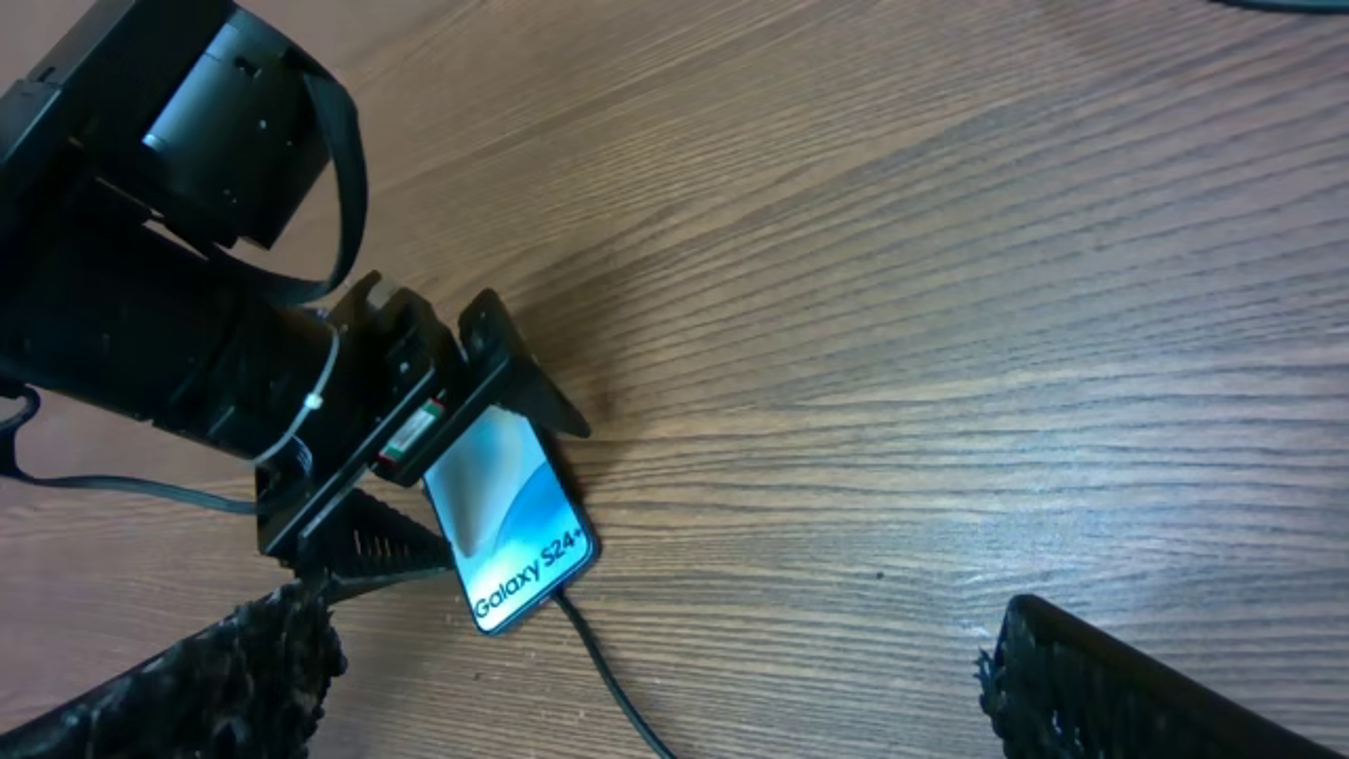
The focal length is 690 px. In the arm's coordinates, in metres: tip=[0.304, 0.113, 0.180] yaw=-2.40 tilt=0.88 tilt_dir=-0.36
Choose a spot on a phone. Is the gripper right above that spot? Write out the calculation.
Phone: at (498, 483)
Going straight down, the gripper lands at: (915, 617)
Offset right in the image ≈ -0.202 m
Offset up in the image ≈ 0.063 m
Image right, in the arm's axes = (cos(yaw), sin(yaw)) = (cos(-2.40), sin(-2.40)) = (-0.737, -0.675)
Image up, in the arm's axes = (-sin(yaw), cos(yaw)) = (0.675, -0.737)
Move = offset right * image right + offset up * image up = -0.202 * (-0.737, -0.675) + 0.063 * (0.675, -0.737) = (0.191, 0.090) m
Target = tip + move = (0.304, 0.113) + (0.191, 0.090) = (0.495, 0.203) m
Distance to move = sqrt(0.191^2 + 0.090^2) = 0.211 m
Lined up (within 0.02 m)? 0.211 >= 0.02, so no
